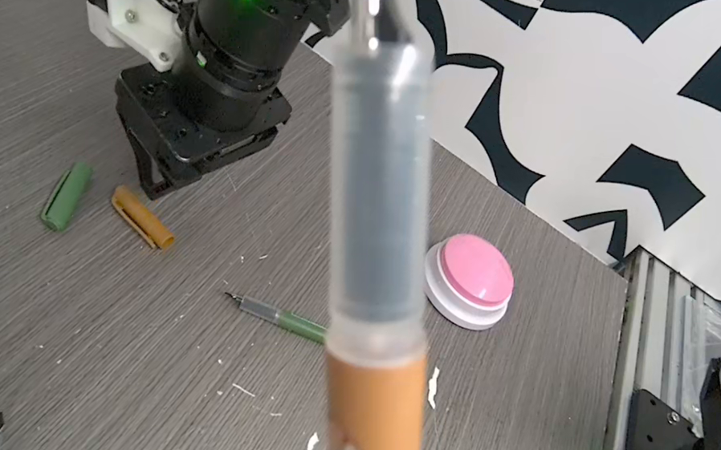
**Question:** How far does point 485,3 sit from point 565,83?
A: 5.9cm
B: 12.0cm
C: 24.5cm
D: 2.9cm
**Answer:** B

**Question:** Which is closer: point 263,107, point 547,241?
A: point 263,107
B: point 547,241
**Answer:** A

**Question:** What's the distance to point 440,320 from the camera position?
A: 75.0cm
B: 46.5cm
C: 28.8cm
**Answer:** B

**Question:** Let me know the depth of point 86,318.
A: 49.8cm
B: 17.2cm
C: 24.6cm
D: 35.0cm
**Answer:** D

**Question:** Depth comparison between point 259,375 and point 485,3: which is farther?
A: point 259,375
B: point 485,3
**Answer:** B

